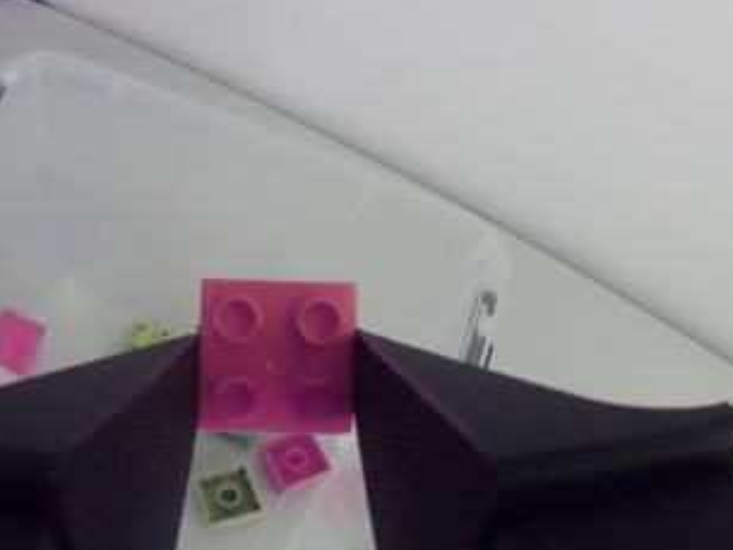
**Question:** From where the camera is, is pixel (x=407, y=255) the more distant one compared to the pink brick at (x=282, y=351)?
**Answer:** yes

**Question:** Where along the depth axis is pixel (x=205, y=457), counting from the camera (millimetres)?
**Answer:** 311 mm, roughly.

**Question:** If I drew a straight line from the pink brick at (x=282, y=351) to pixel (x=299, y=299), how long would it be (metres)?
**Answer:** They're about 0.011 m apart.

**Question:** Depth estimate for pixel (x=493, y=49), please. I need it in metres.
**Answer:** Pixel (x=493, y=49) sits about 0.423 m away.

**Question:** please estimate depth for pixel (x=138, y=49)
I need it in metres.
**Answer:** 0.581 m from the camera.

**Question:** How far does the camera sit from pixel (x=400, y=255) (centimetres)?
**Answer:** Approximately 26.2 cm.

